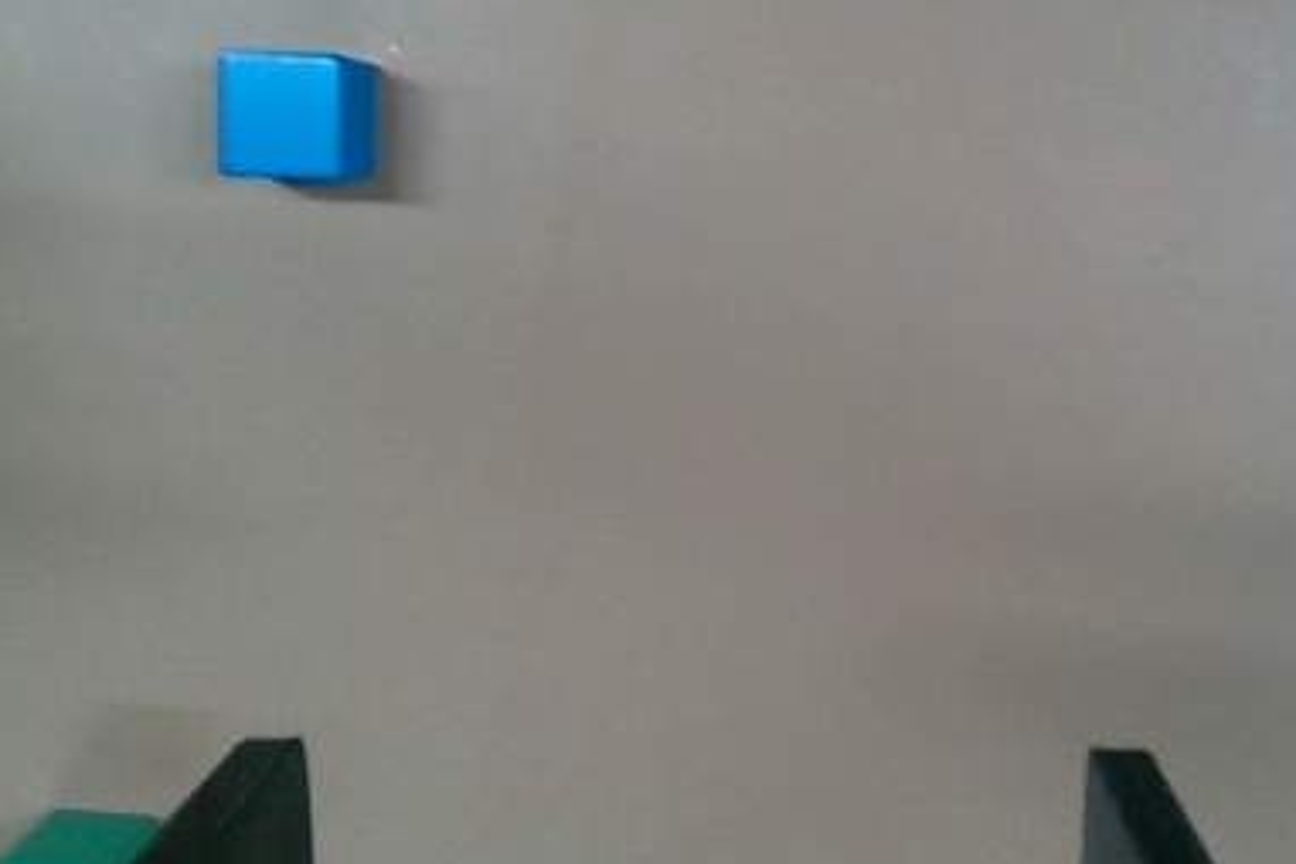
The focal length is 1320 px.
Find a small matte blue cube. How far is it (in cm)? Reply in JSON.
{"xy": [294, 110], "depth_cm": 52.0}
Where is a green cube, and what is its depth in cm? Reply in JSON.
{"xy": [76, 848], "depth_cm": 57.1}
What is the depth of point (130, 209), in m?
0.57
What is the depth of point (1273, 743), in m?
0.61
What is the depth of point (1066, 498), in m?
0.60
